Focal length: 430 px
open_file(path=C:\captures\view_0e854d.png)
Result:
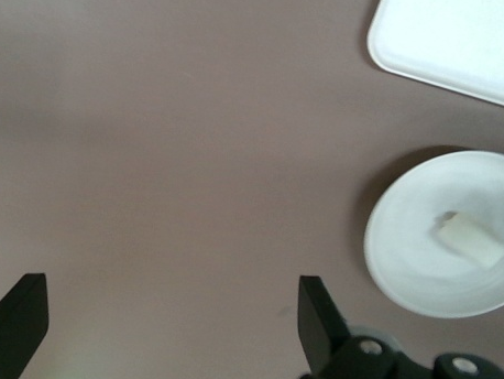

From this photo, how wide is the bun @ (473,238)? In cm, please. 3.7
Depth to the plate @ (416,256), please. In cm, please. 49.2
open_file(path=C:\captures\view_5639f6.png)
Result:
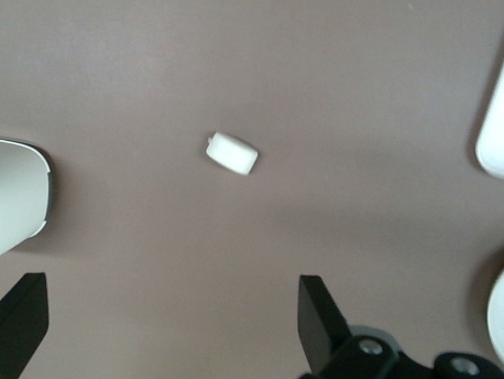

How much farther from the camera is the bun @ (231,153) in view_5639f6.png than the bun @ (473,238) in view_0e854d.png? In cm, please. 10.3
